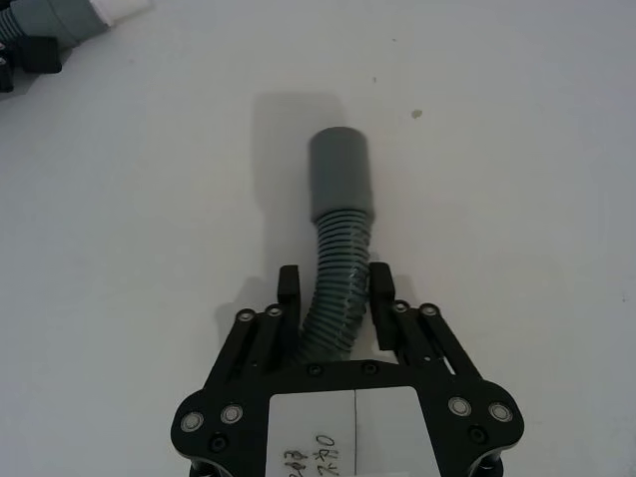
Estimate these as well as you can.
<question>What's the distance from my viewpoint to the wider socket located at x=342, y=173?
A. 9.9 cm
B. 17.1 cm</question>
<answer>B.</answer>
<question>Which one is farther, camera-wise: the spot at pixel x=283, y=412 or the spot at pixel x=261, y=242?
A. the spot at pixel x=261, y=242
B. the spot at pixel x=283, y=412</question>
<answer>A.</answer>
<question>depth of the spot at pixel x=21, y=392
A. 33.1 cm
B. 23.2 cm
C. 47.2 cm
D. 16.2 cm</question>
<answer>D.</answer>
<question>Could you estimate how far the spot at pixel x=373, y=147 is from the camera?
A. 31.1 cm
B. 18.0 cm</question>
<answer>B.</answer>
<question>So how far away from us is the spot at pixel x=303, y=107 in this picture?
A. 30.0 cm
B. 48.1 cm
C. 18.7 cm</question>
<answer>C.</answer>
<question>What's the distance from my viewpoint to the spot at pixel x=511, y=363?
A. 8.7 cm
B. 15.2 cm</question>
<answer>B.</answer>
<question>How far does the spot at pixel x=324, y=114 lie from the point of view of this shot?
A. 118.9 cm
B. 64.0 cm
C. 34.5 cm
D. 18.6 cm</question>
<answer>D.</answer>
